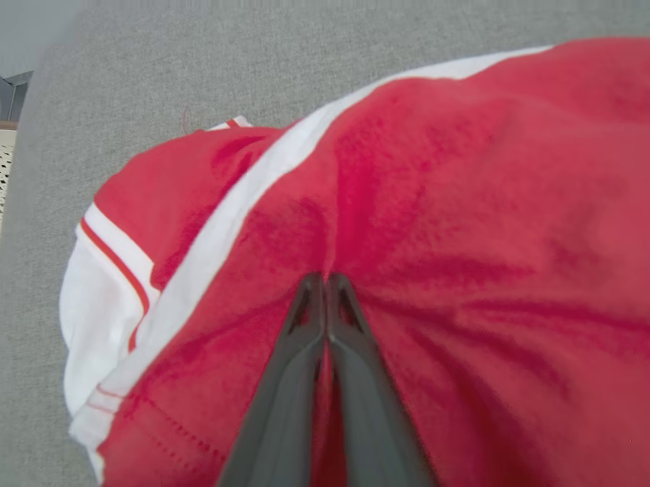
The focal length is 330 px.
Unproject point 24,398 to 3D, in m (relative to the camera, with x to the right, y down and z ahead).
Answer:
(-0.144, 0.075, 0.153)

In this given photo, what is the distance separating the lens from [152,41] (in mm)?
210

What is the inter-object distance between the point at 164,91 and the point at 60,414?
0.173 m

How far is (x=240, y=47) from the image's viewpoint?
0.193 metres

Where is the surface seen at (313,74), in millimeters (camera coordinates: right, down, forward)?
(-6, -88, 176)

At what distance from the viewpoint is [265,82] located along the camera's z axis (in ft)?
0.589

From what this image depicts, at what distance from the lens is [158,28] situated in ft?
0.701

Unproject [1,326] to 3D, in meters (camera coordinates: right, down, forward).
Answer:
(-0.167, 0.043, 0.167)

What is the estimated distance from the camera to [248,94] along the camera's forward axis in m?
0.179

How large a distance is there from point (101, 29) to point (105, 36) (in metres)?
0.010

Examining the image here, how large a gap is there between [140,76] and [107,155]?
55 mm

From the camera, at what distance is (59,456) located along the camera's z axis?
0.144 metres

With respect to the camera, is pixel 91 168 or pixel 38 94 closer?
pixel 91 168

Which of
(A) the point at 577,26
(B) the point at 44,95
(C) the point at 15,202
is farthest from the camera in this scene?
(B) the point at 44,95

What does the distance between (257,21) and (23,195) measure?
167 mm

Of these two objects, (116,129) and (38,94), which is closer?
(116,129)

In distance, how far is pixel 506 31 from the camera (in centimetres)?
16.9

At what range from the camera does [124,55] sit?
0.210 metres

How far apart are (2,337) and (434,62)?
0.856 feet

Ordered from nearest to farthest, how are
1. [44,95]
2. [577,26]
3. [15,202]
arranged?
1. [577,26]
2. [15,202]
3. [44,95]

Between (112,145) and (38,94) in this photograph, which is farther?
(38,94)

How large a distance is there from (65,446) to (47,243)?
100 millimetres

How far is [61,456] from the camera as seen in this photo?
143 mm
